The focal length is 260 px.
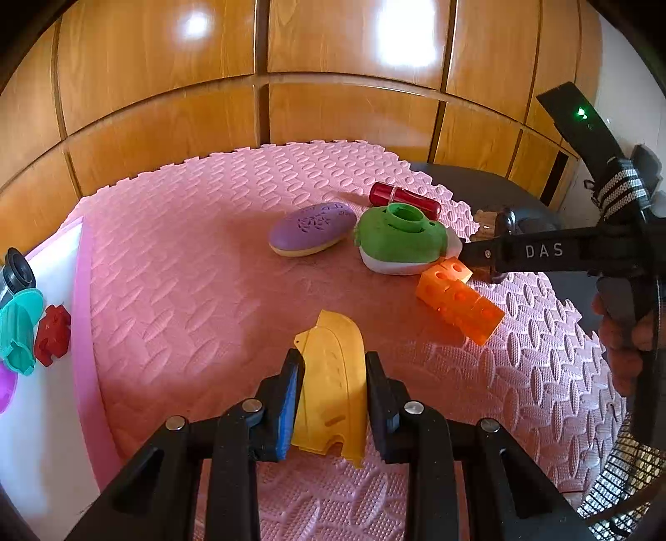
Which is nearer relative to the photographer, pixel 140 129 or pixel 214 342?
pixel 214 342

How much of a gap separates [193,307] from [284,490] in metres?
0.120

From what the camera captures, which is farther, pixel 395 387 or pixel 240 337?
pixel 240 337

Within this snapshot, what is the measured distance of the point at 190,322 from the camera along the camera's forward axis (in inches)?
5.49

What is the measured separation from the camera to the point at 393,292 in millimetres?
169

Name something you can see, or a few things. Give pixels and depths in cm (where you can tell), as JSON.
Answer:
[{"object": "orange block", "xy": [458, 304], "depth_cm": 13.9}, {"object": "pink foam mat", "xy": [187, 271], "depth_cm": 16.9}, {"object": "red cylinder", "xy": [404, 198]}, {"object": "wire basket", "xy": [624, 479]}, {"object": "green toy", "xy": [400, 241], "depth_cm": 15.7}]

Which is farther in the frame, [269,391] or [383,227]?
[383,227]

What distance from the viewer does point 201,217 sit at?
219mm

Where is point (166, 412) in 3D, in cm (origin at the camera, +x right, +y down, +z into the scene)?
(-8.4, 6.2, 9.9)

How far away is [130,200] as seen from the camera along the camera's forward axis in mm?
249

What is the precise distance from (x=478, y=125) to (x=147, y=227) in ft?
2.401

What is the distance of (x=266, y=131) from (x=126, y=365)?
0.419 meters

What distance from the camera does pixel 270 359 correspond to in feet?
0.424

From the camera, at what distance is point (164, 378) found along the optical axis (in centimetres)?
11.2

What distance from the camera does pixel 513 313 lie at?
162 mm

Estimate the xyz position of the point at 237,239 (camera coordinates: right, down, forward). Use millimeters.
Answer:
(-77, -42, 199)

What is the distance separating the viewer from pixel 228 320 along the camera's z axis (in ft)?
0.472

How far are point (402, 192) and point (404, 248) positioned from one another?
3.92 inches
